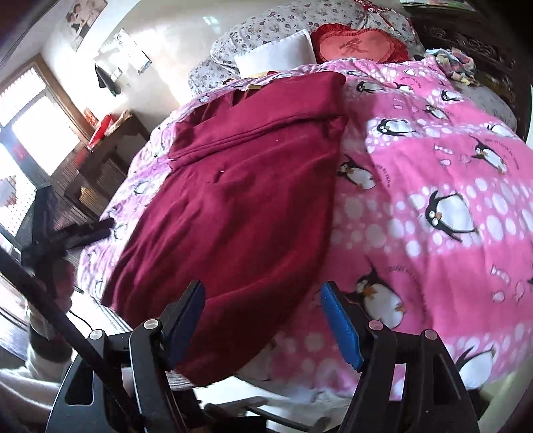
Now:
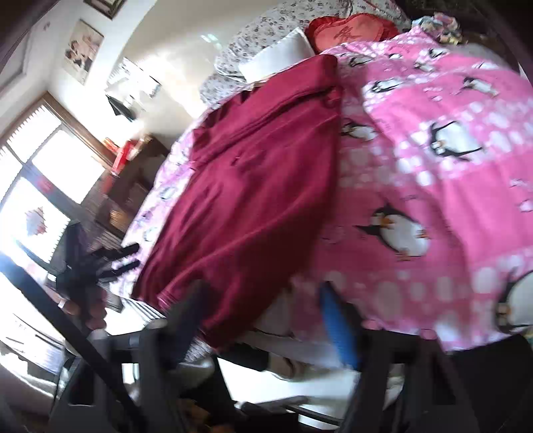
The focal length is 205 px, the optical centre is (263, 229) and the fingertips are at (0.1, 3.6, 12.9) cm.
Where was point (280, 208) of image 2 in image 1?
[268, 257]
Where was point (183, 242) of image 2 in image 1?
[157, 261]
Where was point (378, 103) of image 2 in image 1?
[382, 146]
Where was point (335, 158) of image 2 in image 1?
[330, 207]
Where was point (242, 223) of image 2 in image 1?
[222, 263]
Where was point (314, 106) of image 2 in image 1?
[314, 134]
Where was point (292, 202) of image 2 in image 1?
[282, 258]
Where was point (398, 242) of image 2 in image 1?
[376, 313]
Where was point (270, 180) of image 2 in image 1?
[257, 216]
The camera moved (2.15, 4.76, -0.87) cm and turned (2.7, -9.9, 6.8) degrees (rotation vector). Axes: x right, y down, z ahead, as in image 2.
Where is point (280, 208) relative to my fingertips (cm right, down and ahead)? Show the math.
Match in image 1: (268, 257)
Lens distortion: small
Corrected for the turn = (268, 257) rotated by (-2.7, 9.9, -6.8) degrees = (308, 265)
Shift in y = 265 - 208 = 57 px
Pixels from centre = 265 - 229 = 36 px
Depth = (focal length · move down - pixels from centre · move ahead) / shift = (205 · 4.76 - 36 · (-0.87)) / 57 = (975.8 - (-31.32)) / 57 = 1007.12 / 57 = 17.7 cm
Right of the camera = (x - centre x) · depth / focal length = (280 - 263) · 17.7 / 205 = 1.5 cm
Down from the camera = (y - centre y) · depth / focal length = (208 - 229) · 17.7 / 205 = -1.8 cm
Offset = (right, down, depth) - fingertips = (1.5, -1.8, 17.7) - (0.1, 3.6, 12.9) = (1.4, -5.4, 4.8) cm
Would closing now pinch that exact spot? no
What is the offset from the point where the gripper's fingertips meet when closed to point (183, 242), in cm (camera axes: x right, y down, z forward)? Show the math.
Match in image 1: (157, 261)
Lens distortion: too large to triangulate
Estimated depth ≈ 26.4 cm
Right of the camera ≈ -10.9 cm
Down from the camera ≈ 1.8 cm
Offset = (right, down, depth) - fingertips = (-10.9, 1.8, 26.4) - (0.1, 3.6, 12.9) = (-11.0, -1.8, 13.5) cm
Would closing now pinch that exact spot? no
